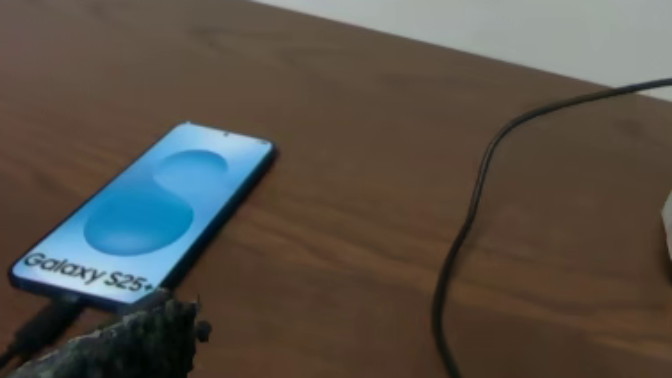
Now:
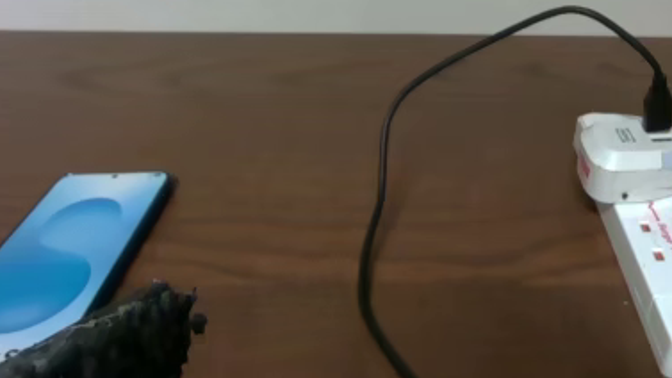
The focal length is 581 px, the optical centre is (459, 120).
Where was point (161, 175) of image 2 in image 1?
[267, 144]
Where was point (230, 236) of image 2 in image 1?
[320, 218]
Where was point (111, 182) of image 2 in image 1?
[222, 139]
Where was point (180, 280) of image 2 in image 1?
[268, 249]
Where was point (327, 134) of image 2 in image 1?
[423, 143]
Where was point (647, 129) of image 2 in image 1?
out of view
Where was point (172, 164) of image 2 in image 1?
[277, 135]
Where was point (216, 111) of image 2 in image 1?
[324, 96]
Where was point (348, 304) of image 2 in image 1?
[420, 313]
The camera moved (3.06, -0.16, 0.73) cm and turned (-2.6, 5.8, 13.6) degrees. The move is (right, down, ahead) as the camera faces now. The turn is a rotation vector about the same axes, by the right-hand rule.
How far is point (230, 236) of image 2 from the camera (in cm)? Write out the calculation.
In image 1: (320, 218)
Lens distortion: small
Corrected for the turn = (320, 218) rotated by (2.6, -5.8, -13.6) degrees = (283, 231)
Shift in x = 283 - 230 = 53 px
Pixels from centre = 283 - 459 = -176 px
Depth = (focal length × move right - pixels from centre × move ahead) / shift = (581 × 3.06 - (-176) × 0.73) / 53 = (1777.86 - (-128.48)) / 53 = 1906.34 / 53 = 36.0 cm
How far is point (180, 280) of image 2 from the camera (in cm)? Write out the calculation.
In image 1: (268, 249)
Lens distortion: small
Corrected for the turn = (268, 249) rotated by (2.6, -5.8, -13.6) degrees = (238, 275)
Shift in x = 238 - 180 = 58 px
Pixels from centre = 238 - 459 = -221 px
Depth = (focal length × move right - pixels from centre × move ahead) / shift = (581 × 3.06 - (-221) × 0.73) / 58 = (1777.86 - (-161.33)) / 58 = 1939.19 / 58 = 33.4 cm
